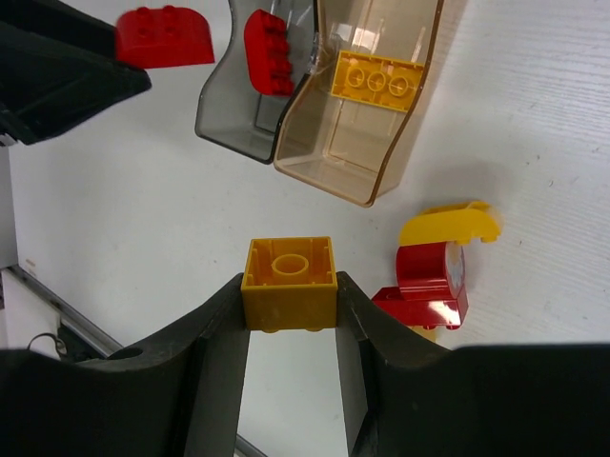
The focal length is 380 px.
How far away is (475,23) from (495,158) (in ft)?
0.293

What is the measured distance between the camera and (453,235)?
23.6cm

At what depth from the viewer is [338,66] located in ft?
0.880

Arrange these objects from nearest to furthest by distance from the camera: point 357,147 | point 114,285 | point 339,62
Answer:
point 339,62 < point 357,147 < point 114,285

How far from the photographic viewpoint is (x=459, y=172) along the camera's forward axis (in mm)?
270

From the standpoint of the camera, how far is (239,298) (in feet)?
0.399

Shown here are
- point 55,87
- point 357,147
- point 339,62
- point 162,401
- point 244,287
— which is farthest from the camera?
point 357,147

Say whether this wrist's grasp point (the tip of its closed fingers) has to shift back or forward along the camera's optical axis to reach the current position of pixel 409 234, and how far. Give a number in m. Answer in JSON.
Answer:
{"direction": "forward", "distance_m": 0.102}

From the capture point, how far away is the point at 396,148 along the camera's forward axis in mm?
234

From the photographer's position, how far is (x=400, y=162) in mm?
278

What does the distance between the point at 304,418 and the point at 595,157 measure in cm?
35.3

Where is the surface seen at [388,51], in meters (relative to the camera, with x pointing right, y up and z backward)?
(0.060, 0.132, -0.274)

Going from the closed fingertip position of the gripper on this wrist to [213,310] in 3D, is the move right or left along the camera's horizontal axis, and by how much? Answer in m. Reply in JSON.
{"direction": "left", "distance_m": 0.020}

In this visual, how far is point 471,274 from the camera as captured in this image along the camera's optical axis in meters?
0.282

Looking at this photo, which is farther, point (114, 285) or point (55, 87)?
point (114, 285)

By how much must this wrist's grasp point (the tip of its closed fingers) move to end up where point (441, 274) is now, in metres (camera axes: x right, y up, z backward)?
(0.088, -0.008, -0.082)

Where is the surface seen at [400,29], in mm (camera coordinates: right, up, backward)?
(67, 144, -267)

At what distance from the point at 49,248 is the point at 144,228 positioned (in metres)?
0.265

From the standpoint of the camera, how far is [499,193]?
0.853 feet

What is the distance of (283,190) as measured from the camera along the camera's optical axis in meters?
0.351

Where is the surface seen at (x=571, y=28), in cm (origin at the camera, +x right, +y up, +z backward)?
(15.7, 12.0, -22.1)

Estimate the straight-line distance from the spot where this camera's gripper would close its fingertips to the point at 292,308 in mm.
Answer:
19

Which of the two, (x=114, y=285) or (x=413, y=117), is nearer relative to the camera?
(x=413, y=117)

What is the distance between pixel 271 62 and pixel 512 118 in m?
0.179

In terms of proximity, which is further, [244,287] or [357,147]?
[357,147]

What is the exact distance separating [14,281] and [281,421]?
60.3 centimetres

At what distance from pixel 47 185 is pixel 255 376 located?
0.436 meters
